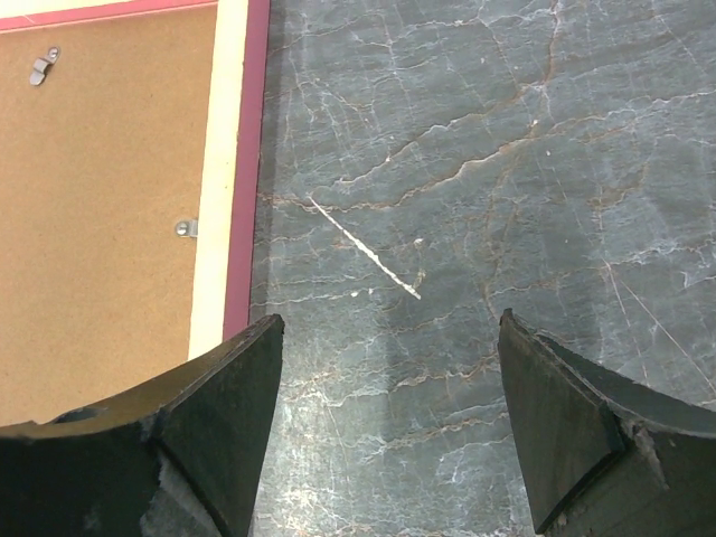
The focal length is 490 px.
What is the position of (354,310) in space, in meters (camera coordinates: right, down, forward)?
(-0.001, 0.018, 0.205)

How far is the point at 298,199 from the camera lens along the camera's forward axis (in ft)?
0.722

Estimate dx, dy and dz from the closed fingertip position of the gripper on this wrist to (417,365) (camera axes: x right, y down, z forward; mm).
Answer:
(14, 22, 45)

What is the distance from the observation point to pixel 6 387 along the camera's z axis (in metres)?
0.244

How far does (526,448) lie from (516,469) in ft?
0.243

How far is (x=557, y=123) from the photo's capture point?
193mm

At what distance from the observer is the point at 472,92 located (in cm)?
20.5

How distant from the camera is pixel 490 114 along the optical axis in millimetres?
201

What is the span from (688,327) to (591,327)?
0.034 meters

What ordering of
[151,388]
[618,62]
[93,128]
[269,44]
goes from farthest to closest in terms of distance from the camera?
[93,128] > [269,44] > [618,62] > [151,388]

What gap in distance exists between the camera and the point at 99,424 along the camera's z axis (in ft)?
0.231

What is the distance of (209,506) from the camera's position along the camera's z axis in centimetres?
9.2

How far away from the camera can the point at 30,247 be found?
25.3 cm

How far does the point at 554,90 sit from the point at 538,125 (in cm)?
1.7

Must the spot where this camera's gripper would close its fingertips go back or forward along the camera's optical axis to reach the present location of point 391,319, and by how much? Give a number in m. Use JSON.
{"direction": "forward", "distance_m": 0.051}

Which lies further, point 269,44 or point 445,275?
point 269,44

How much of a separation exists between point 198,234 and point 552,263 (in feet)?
0.492

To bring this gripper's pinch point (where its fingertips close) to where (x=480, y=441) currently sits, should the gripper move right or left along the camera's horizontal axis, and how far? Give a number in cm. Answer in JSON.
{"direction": "right", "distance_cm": 3.7}

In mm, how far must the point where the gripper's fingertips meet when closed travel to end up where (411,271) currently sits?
56

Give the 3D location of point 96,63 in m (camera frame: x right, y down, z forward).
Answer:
(-0.136, -0.108, 0.263)

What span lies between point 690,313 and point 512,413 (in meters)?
0.095

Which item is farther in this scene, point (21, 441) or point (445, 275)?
point (445, 275)

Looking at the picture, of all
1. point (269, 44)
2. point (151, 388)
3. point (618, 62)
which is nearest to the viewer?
point (151, 388)

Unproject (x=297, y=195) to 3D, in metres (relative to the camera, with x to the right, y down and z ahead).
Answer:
(-0.027, -0.033, 0.220)

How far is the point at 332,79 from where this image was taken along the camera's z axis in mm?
224

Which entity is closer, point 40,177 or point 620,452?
point 620,452

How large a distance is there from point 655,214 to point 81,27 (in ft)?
0.981
